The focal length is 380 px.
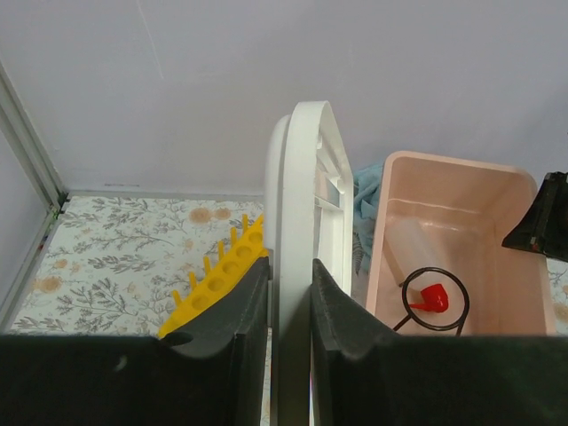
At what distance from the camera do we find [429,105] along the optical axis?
2.019ft

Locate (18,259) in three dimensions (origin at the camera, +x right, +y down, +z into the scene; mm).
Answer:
(-437, 77, 634)

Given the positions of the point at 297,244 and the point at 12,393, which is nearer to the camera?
the point at 12,393

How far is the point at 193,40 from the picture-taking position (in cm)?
52.8

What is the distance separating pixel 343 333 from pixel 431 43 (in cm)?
57.1

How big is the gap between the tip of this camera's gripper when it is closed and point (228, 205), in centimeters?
58.7

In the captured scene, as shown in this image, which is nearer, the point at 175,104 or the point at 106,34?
the point at 106,34

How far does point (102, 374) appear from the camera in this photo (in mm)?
32

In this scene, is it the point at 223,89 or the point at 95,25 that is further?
the point at 223,89

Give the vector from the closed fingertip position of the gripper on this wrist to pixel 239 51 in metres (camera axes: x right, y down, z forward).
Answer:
(-0.065, -0.248, 0.392)

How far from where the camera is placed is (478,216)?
615mm

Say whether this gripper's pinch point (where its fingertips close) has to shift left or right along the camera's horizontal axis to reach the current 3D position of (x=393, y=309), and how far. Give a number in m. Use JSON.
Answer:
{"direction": "right", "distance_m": 0.164}

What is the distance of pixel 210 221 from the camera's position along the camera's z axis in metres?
0.695

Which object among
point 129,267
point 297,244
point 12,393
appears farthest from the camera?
point 129,267

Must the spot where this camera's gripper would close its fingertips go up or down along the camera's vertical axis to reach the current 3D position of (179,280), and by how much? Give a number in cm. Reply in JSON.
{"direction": "down", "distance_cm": 8.8}

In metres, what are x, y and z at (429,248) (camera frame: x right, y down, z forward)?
(0.233, 0.056, 0.600)

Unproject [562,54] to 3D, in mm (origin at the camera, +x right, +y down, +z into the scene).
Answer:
(419, -238, 557)

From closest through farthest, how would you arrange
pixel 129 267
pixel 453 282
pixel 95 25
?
1. pixel 95 25
2. pixel 453 282
3. pixel 129 267

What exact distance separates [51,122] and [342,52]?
47.1 cm

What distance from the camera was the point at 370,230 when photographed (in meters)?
0.659

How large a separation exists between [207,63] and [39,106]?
0.276 metres

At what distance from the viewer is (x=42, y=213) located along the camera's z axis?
0.699m

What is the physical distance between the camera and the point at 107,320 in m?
0.556

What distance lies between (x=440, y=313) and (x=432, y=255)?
0.090 meters

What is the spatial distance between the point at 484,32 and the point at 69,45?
0.577 metres

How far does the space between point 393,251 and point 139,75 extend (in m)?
0.470

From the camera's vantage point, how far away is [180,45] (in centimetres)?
53.3
